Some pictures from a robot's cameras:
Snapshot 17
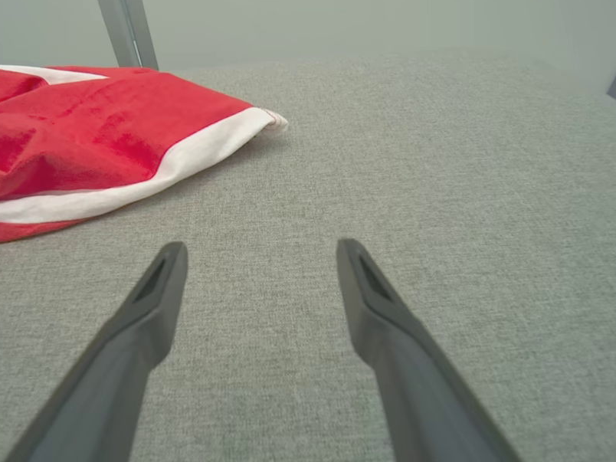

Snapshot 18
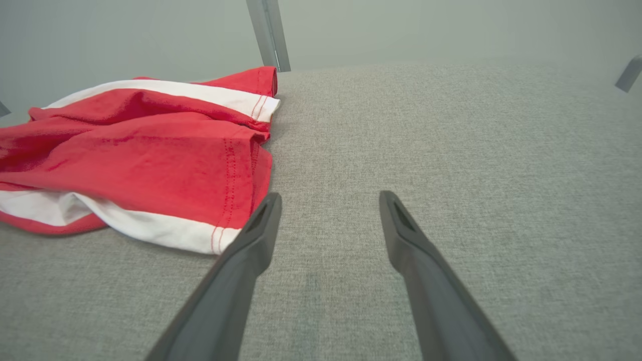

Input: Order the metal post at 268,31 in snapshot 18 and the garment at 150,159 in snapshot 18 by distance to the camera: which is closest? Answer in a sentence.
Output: Comparing the metal post at 268,31 in snapshot 18 and the garment at 150,159 in snapshot 18, the smaller distance from the camera belongs to the garment.
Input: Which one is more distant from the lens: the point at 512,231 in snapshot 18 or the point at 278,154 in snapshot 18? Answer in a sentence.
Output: Given the point at 512,231 in snapshot 18 and the point at 278,154 in snapshot 18, the farther one from the lens is the point at 278,154 in snapshot 18.
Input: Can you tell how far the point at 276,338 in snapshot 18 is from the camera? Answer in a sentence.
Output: The distance between the lens and the point at 276,338 in snapshot 18 is 4.8 inches.
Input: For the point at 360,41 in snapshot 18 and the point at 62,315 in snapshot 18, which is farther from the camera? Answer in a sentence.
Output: Looking at the point at 360,41 in snapshot 18 and the point at 62,315 in snapshot 18, the one further back is the point at 360,41 in snapshot 18.
